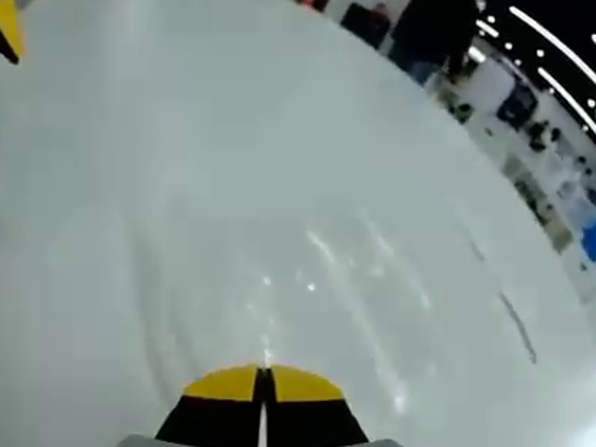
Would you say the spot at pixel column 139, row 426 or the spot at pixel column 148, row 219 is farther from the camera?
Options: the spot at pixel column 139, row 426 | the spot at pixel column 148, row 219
the spot at pixel column 148, row 219
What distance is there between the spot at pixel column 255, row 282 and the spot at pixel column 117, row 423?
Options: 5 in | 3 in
5 in
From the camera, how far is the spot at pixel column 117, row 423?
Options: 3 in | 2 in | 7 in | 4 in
4 in
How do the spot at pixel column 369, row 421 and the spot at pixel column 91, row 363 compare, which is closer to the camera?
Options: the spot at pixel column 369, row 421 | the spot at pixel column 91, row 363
the spot at pixel column 91, row 363
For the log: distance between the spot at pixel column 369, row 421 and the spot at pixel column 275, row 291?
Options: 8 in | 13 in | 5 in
5 in
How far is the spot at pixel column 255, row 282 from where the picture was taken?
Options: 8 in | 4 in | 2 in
8 in
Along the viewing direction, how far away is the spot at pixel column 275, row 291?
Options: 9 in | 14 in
9 in
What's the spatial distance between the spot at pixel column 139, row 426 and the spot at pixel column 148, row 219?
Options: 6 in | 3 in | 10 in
6 in
